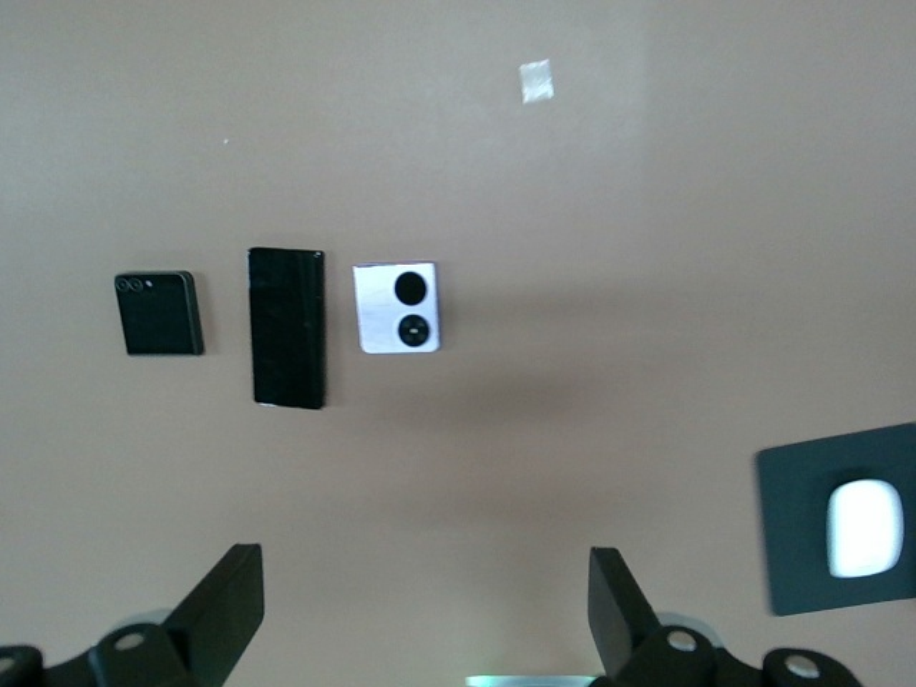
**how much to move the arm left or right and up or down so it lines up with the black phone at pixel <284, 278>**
left 158 millimeters; up 98 millimeters

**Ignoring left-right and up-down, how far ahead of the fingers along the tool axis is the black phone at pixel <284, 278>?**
365 millimeters

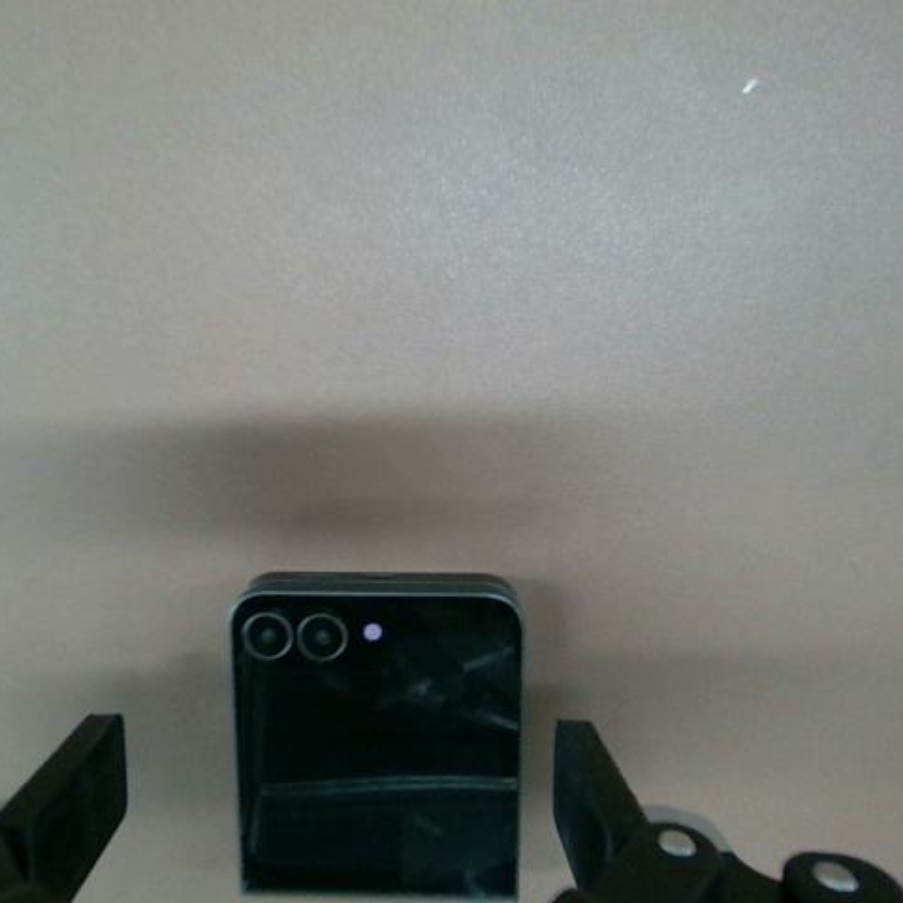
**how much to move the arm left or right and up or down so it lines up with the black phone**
right 8 millimeters; up 7 millimeters

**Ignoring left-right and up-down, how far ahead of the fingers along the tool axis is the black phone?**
12 millimeters

